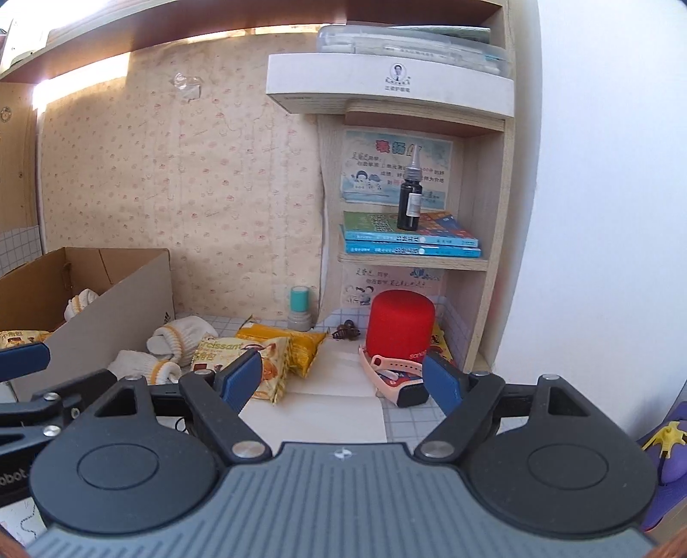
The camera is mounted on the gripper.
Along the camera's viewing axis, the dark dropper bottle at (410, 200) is 32.6 centimeters out.
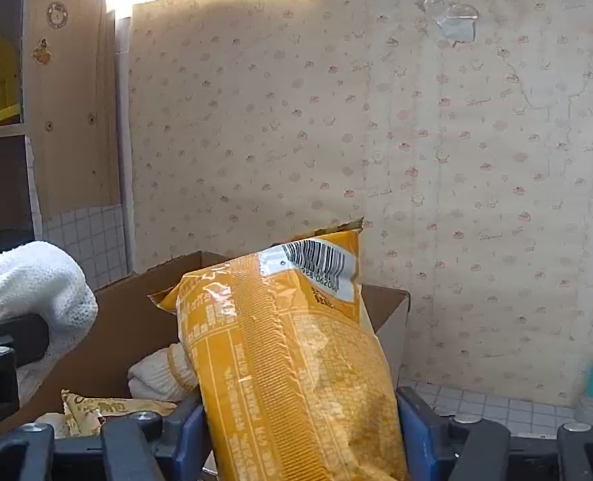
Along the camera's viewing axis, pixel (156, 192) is 58.5 centimeters out.
